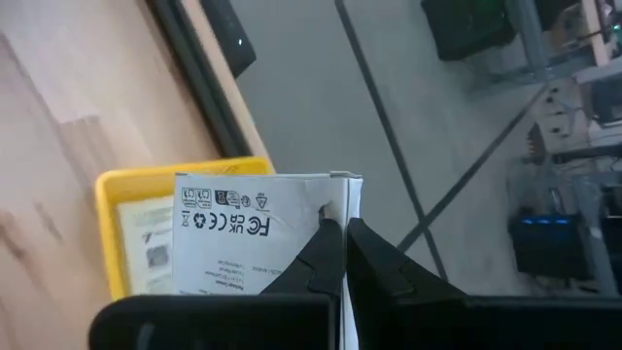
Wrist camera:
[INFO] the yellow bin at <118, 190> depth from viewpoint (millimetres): 193
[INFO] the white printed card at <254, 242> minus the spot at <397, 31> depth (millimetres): -1875
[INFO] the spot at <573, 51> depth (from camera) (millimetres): 2147
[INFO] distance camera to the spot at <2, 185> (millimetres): 188
